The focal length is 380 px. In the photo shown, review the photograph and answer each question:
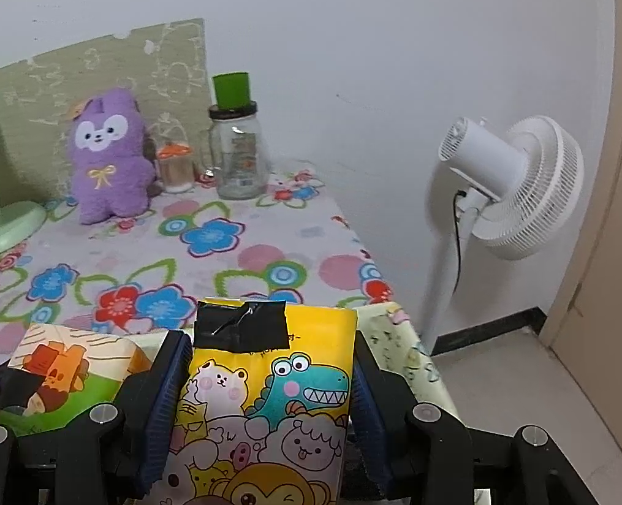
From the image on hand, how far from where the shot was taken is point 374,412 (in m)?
0.084

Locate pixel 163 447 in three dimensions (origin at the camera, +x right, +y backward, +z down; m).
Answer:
(-0.036, -0.082, 0.050)

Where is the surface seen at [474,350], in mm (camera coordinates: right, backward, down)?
(583, -1220, 342)

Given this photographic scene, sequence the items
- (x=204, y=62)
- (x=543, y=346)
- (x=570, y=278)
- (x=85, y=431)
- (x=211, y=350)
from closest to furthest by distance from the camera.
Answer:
1. (x=85, y=431)
2. (x=211, y=350)
3. (x=204, y=62)
4. (x=570, y=278)
5. (x=543, y=346)

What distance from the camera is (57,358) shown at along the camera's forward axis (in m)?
0.107

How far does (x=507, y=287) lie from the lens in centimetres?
110.8

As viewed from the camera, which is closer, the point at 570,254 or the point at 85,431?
the point at 85,431

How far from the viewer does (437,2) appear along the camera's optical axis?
1.935 ft

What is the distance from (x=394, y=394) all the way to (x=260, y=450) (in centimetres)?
3.7

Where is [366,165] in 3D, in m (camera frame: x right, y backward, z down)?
(0.115, -0.747, -0.174)

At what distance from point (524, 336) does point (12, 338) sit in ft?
4.904

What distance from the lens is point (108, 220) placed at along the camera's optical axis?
1.727 ft

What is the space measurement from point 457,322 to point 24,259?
1.150 m

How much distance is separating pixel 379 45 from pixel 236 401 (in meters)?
0.689

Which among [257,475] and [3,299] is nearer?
[257,475]

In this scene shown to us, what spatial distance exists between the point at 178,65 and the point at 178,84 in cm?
3.3

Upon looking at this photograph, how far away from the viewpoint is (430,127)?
0.734 m

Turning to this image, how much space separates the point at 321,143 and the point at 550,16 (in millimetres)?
668

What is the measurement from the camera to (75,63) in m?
0.499

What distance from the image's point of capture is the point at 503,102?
73.7cm

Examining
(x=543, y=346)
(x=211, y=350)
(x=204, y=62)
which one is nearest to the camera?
(x=211, y=350)

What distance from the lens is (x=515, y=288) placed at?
3.676ft

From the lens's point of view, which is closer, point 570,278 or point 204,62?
point 204,62
